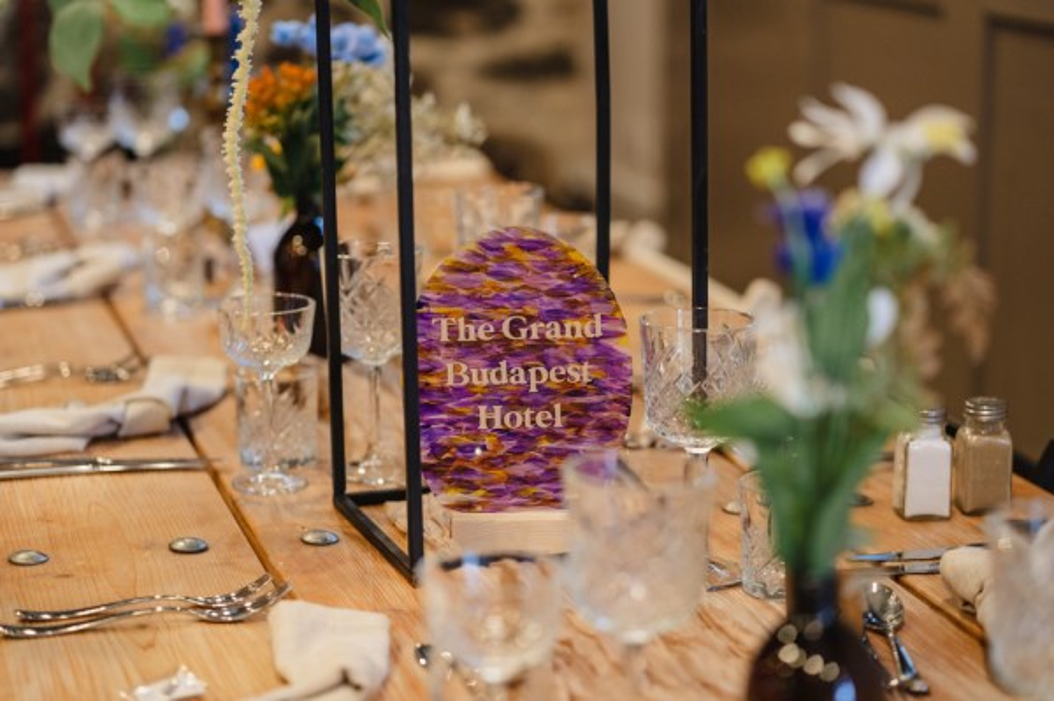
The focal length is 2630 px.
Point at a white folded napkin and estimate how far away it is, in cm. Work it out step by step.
Location: (968, 577)
Edge pixels: (958, 549), (986, 626)
Size in the image = √((986 - 958)² + (626 - 549)²) = 82 px
True size ≈ 6.0 cm
Distance = focal length · true size / size in the image = 2630 · 6.0 / 82 = 192.4 cm
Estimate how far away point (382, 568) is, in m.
2.043
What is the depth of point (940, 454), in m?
2.128
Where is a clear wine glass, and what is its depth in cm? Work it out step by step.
Location: (694, 378)
Edge pixels: (694, 308), (712, 582)
Size in the image = √((712 - 694)² + (582 - 308)²) = 275 px
True size ≈ 20.7 cm
Distance = focal length · true size / size in the image = 2630 · 20.7 / 275 = 198.0 cm
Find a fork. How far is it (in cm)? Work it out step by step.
Location: (148, 599)
Edge pixels: (16, 617), (269, 582)
Size in the image = √((269 - 16)² + (617 - 582)²) = 255 px
True size ≈ 19.2 cm
Distance = focal length · true size / size in the image = 2630 · 19.2 / 255 = 198.0 cm
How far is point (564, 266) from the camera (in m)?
2.031
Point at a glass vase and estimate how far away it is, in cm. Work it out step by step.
Location: (303, 264)
Edge pixels: (297, 195), (313, 354)
Size in the image = √((313 - 297)² + (354 - 195)²) = 160 px
True size ≈ 15.8 cm
Distance = focal length · true size / size in the image = 2630 · 15.8 / 160 = 259.7 cm
